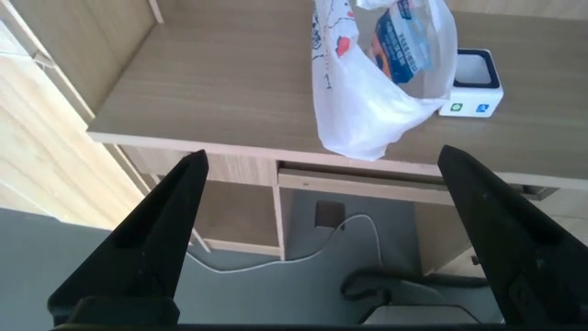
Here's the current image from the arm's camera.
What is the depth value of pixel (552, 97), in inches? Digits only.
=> 22.7
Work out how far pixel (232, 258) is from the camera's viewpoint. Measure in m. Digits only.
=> 1.102
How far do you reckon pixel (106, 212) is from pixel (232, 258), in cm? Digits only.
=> 44.2
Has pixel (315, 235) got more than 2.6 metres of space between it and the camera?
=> No
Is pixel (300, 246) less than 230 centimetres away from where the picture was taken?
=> Yes
